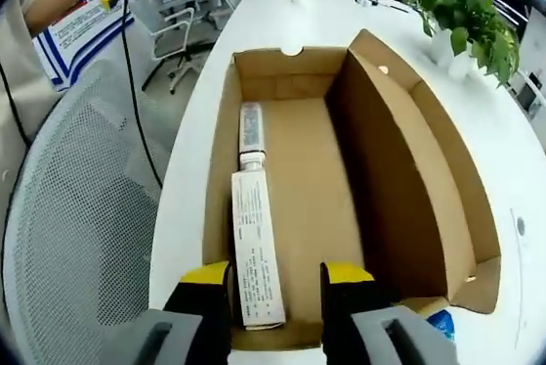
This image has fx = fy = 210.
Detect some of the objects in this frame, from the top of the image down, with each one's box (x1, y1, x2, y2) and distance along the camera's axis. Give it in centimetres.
1. open cardboard box: [203, 30, 500, 349]; 21.4 cm
2. long white box: [231, 169, 285, 330]; 12.9 cm

